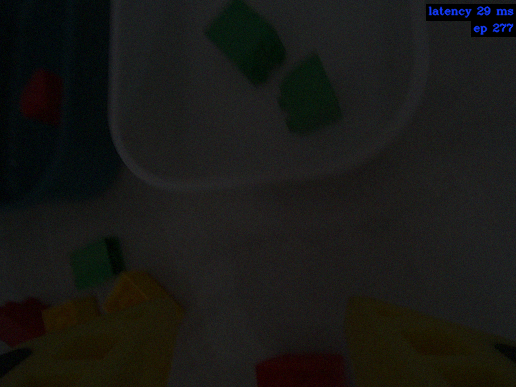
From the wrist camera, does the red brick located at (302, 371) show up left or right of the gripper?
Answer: right
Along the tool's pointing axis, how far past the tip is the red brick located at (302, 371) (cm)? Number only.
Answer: 4.3
